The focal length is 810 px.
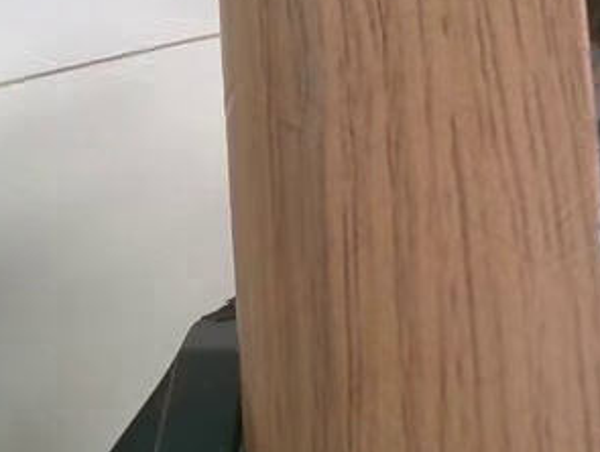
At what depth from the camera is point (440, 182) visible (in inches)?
2.44

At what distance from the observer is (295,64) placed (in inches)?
2.57

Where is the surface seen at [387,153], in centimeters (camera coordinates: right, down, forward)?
(0.7, -0.6, 6.2)

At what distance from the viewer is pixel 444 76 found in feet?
0.209

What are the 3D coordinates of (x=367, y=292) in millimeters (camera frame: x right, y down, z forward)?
(5, 5, 60)

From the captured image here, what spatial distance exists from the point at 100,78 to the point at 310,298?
0.318 metres

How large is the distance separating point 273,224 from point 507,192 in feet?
0.061

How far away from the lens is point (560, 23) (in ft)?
0.217

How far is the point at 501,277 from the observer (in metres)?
0.061

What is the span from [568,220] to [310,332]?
0.022 metres

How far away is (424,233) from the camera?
0.061 metres

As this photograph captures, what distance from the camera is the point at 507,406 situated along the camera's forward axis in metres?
0.059

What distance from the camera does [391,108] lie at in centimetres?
6.3

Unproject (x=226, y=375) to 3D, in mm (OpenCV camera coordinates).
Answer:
(-7, 14, 75)

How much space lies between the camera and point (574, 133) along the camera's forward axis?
0.209 ft
